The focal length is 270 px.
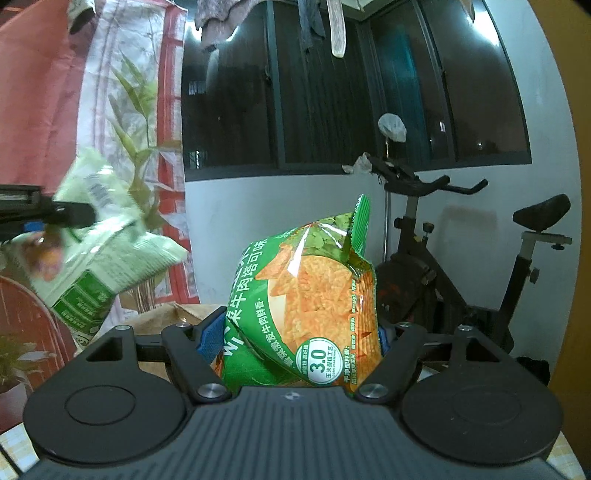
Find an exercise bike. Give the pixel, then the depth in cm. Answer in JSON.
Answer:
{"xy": [438, 274], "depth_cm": 104.9}

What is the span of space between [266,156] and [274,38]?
751 millimetres

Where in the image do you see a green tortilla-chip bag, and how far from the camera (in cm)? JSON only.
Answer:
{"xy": [314, 295], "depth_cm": 10.2}

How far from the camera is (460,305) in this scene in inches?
35.34

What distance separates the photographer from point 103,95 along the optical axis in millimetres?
510

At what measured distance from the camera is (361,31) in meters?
1.544

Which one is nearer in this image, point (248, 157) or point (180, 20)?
point (180, 20)

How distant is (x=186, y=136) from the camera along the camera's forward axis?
47.33 inches

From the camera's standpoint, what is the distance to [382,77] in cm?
160.0

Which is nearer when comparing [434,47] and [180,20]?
[180,20]

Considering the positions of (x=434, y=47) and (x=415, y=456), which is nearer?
(x=415, y=456)

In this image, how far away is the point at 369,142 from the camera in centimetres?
165.7

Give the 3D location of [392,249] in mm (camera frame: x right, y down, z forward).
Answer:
(600, 37, 1578)

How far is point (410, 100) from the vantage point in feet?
4.907

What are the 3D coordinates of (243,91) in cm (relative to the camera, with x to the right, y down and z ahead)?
(-26.3, -82.4, 131.0)

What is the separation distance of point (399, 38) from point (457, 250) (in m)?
1.430

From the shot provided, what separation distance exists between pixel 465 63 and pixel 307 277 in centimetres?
160.3

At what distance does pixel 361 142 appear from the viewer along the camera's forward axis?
1635 mm

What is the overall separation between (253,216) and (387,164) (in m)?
0.670
